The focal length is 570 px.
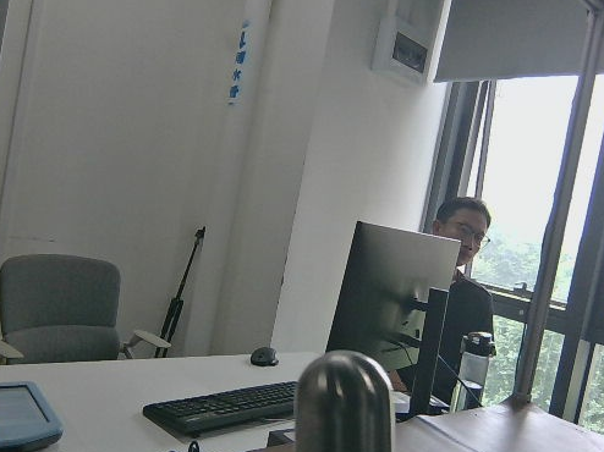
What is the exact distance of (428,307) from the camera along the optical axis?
123.6 cm

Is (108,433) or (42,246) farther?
(42,246)

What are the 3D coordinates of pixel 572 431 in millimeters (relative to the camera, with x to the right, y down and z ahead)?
(560, 426, 1160)

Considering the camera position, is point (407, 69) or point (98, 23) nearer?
point (98, 23)

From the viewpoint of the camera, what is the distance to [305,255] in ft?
8.320

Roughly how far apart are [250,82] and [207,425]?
1.861 metres

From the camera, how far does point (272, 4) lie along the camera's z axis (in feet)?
8.641

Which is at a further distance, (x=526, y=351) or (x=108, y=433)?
(x=526, y=351)

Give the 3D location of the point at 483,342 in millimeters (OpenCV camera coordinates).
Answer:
(433, 279, 1347)

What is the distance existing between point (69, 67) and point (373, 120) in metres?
1.368

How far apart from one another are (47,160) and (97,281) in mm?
657

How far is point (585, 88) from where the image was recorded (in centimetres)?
126.5

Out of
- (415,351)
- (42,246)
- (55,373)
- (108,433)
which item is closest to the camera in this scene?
(108,433)

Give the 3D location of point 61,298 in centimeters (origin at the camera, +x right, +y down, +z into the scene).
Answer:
(-85.6, 26.0, 202.0)

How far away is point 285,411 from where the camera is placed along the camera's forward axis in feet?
3.971

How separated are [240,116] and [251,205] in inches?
16.15

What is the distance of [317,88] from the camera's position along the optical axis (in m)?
2.433

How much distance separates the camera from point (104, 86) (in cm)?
255.4

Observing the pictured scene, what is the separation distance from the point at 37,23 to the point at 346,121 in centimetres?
134.2

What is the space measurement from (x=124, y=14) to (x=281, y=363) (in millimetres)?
1789

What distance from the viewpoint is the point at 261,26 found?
260.4 cm

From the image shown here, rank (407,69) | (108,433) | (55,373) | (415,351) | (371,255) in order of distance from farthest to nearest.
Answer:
(407,69), (415,351), (55,373), (371,255), (108,433)

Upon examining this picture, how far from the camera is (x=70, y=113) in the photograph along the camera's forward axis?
2471 millimetres
